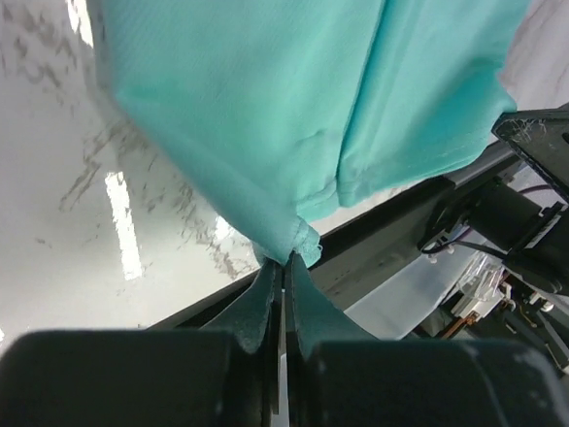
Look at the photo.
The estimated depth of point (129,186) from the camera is 12.7 cm.
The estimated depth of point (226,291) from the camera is 21.5 cm.
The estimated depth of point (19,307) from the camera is 12.8 cm.
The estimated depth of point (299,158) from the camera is 16.9 cm.
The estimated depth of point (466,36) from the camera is 20.1 cm.
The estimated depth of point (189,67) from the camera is 11.1 cm.
